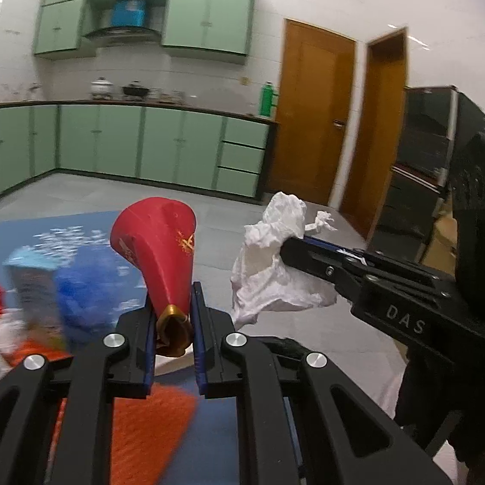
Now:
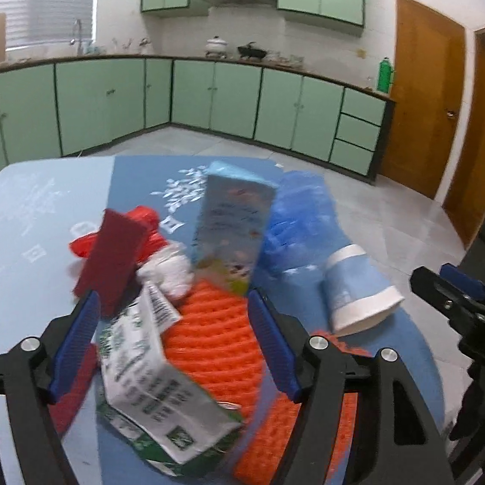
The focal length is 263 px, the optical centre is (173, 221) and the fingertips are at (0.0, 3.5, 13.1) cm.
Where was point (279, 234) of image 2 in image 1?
[77, 299]
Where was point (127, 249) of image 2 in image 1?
out of view
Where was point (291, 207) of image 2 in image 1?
[83, 277]
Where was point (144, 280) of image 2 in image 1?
out of view
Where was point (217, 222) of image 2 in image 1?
[27, 296]
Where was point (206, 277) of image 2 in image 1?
[32, 337]
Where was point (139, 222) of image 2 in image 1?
out of view
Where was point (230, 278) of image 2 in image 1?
[49, 336]
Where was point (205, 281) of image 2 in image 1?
[29, 340]
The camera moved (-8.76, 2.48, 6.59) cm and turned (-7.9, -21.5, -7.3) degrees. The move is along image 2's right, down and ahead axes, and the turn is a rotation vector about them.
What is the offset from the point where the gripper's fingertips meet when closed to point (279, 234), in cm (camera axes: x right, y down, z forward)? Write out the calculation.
In image 1: (77, 299)
Lens distortion: too large to triangulate
Depth: about 19.1 cm
Right of the camera: about 8.2 cm
Down from the camera: about 1.0 cm
Offset = (right, down, depth) - fingertips = (8.2, 1.0, 19.1) - (0.0, 3.5, 13.1) = (8.2, -2.5, 6.0) cm
Between the fingers? no
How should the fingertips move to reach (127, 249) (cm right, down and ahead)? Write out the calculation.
In image 1: out of view, so can't triangulate
Depth: about 21.1 cm
Right of the camera = (x - centre x) * depth / focal length = (127 - 173) * 21.1 / 263 = -3.7 cm
Down from the camera = (y - centre y) * depth / focal length = (249 - 221) * 21.1 / 263 = 2.2 cm
Offset = (right, down, depth) - fingertips = (-3.7, 2.2, 21.1) - (0.0, 3.5, 13.1) = (-3.7, -1.3, 8.0) cm
Between the fingers? no
